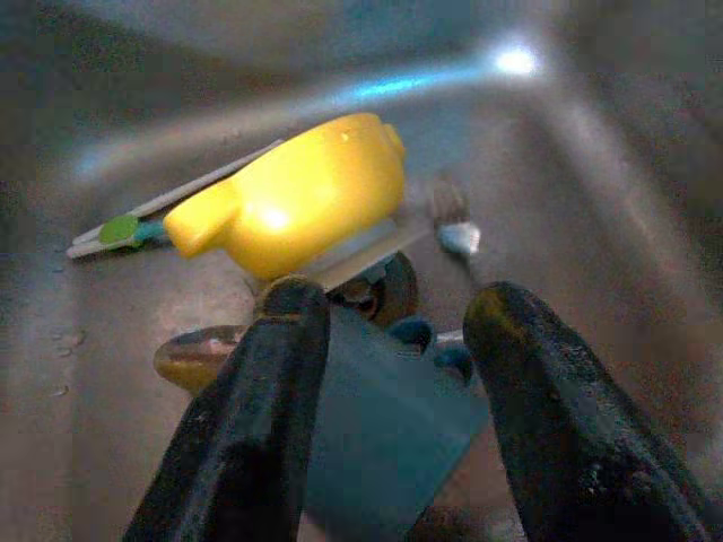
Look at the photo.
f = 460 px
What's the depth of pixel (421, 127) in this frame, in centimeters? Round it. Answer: 31
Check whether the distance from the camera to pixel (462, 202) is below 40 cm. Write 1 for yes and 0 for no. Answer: 1
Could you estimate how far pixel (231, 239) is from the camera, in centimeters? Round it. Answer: 20
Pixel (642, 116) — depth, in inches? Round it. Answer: 10
